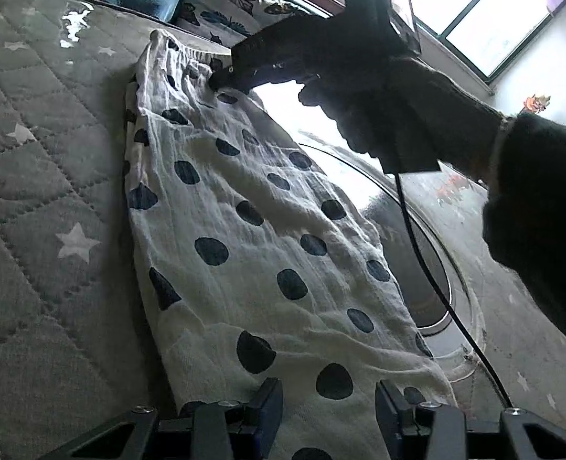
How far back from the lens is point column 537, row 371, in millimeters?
The depth is 345 millimeters.
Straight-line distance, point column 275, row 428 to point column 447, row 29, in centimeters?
Around 332.3 centimeters.
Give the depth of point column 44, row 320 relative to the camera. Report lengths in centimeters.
The camera is 13.7 centimeters from point column 44, row 320.
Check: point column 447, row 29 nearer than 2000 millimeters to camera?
no
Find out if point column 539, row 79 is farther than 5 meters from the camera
no
